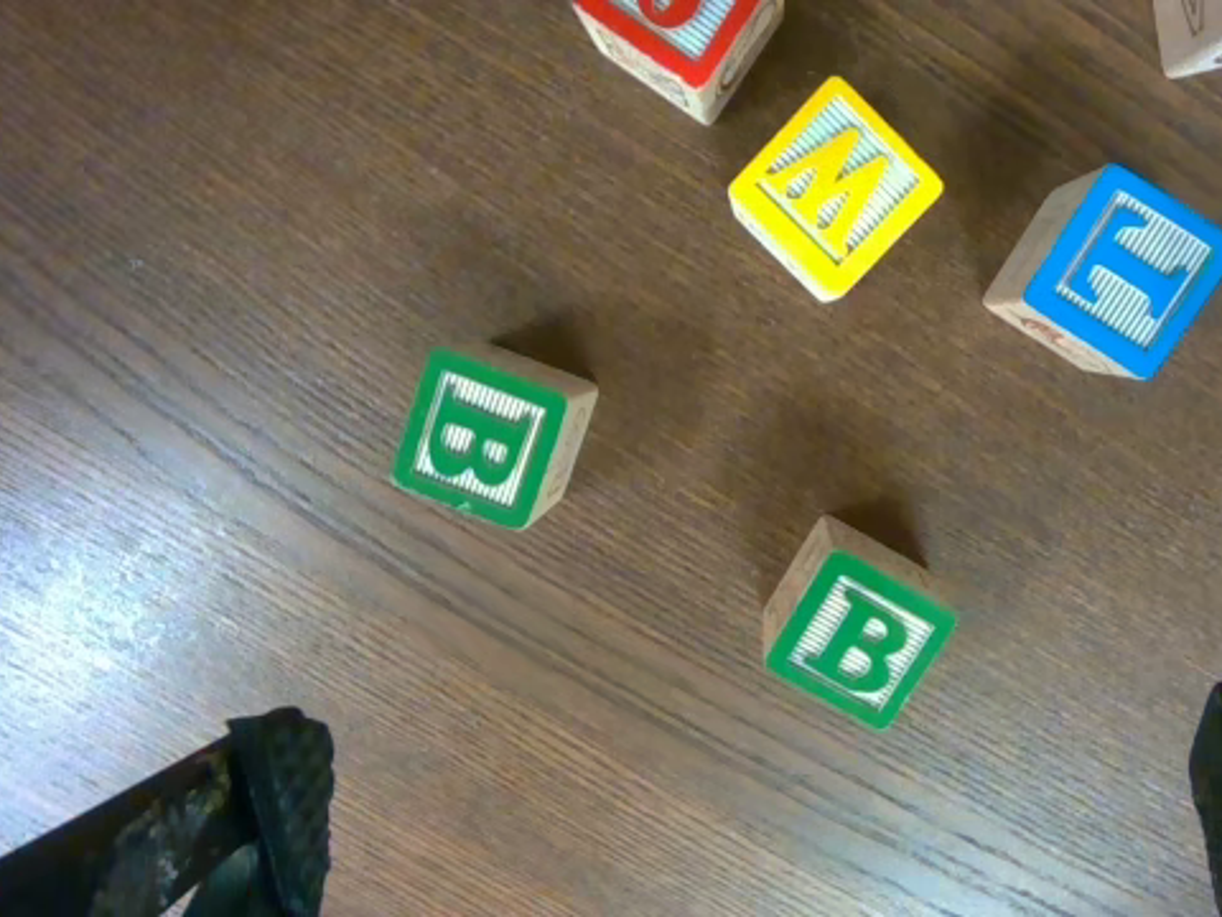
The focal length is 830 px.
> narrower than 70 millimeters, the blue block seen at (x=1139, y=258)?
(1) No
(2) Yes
2
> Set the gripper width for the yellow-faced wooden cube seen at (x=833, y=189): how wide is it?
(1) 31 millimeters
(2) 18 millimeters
1
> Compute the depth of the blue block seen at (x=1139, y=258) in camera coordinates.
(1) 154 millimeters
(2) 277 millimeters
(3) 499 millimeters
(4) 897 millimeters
1
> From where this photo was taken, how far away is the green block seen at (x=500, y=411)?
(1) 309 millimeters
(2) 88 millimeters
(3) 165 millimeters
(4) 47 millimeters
3
